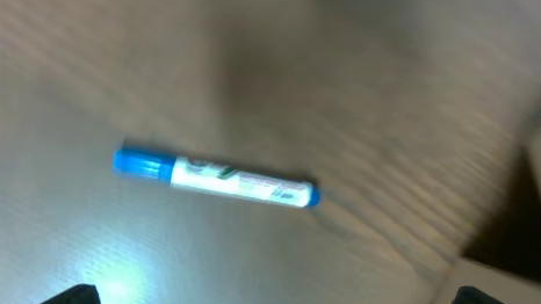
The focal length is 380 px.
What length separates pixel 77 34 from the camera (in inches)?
9.98

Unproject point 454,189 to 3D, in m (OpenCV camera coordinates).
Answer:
(0.144, 0.030, 0.292)

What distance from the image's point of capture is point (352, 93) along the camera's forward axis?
28.1cm

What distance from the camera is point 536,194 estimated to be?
0.995ft

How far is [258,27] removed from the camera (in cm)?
27.1

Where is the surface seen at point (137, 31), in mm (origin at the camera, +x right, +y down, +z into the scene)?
(-90, -81, 259)

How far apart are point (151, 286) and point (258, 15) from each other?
8.03 inches

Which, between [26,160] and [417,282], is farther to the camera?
[417,282]

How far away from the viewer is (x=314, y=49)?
277 millimetres

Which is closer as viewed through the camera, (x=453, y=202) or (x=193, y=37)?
(x=193, y=37)

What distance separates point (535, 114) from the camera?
30.4 centimetres

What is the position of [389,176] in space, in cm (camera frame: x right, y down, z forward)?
(9.0, 1.9, 28.5)

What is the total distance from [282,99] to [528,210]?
0.221m

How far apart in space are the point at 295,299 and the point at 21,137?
21.9cm

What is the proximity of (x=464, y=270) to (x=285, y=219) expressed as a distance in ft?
0.472

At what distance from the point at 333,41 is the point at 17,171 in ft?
0.768

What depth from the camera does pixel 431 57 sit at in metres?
0.291

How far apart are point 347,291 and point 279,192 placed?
0.096 m

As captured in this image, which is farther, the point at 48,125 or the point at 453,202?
the point at 453,202

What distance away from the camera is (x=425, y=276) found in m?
0.288

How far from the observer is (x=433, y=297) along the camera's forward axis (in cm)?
28.9
